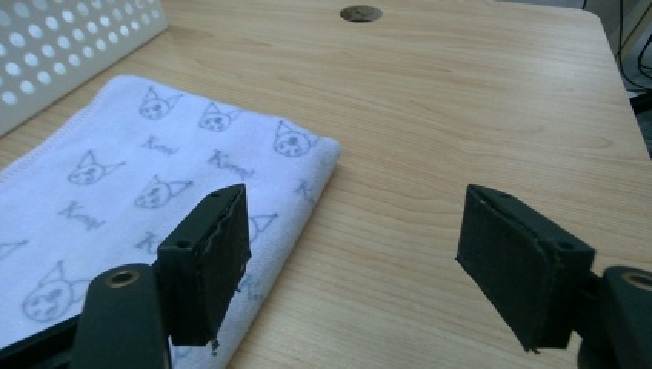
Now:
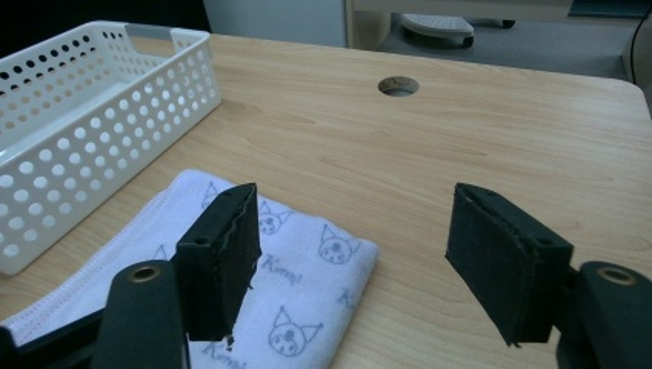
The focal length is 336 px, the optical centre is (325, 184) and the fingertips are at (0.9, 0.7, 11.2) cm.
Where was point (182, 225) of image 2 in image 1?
[116, 129]
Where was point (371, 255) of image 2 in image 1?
[332, 151]
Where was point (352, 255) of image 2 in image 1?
[311, 149]
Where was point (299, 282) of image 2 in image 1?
[251, 177]
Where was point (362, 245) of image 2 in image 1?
[321, 140]
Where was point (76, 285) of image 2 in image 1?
out of view
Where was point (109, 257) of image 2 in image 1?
[24, 163]
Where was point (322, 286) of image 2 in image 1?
[277, 179]
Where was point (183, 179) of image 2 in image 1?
[117, 83]
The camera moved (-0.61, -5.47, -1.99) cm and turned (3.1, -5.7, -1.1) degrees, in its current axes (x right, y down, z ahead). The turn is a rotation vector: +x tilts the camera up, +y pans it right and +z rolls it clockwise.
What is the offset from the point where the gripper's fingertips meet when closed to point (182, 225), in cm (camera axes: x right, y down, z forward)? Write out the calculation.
In image 1: (116, 129)
Lens distortion: small
With the camera's turn undone = (116, 129) rotated by (-3.1, 5.7, 1.1) degrees = (162, 147)
Disparity in y = 147 − 225 = -78 px
Pixels from centre = 147 − 184 = -37 px
Depth = (focal length × move down − pixels from centre × move ahead) / disparity = (336 × (-5.47) − (-37) × (-1.99)) / (-78) = (-1837.92 − 73.63) / (-78) = -1911.55 / (-78) = 24.5 cm
Right of the camera = (x − centre x) × depth / focal length = (182 − 325) × 24.5 / 336 = -10.4 cm
Down from the camera = (y − centre y) × depth / focal length = (225 − 184) × 24.5 / 336 = 3.0 cm
From the fingertips = (right, down, depth) − fingertips = (-10.4, 3.0, 24.5) − (0.9, 0.7, 11.2) = (-11.3, 2.3, 13.3) cm
Between the fingers? no
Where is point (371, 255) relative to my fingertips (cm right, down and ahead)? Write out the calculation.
In image 1: (332, 151)
Lens distortion: small
With the camera's turn undone = (332, 151) rotated by (-3.1, 5.7, 1.1) degrees = (366, 170)
Disparity in y = 170 − 255 = -85 px
Pixels from centre = 170 − 184 = -14 px
Depth = (focal length × move down − pixels from centre × move ahead) / disparity = (336 × (-5.47) − (-14) × (-1.99)) / (-85) = (-1837.92 − 27.86) / (-85) = -1865.78 / (-85) = 22.0 cm
Right of the camera = (x − centre x) × depth / focal length = (371 − 325) × 22.0 / 336 = 3.0 cm
Down from the camera = (y − centre y) × depth / focal length = (255 − 184) × 22.0 / 336 = 4.6 cm
From the fingertips = (right, down, depth) − fingertips = (3.0, 4.6, 22.0) − (0.9, 0.7, 11.2) = (2.1, 3.9, 10.8) cm
Between the fingers? no
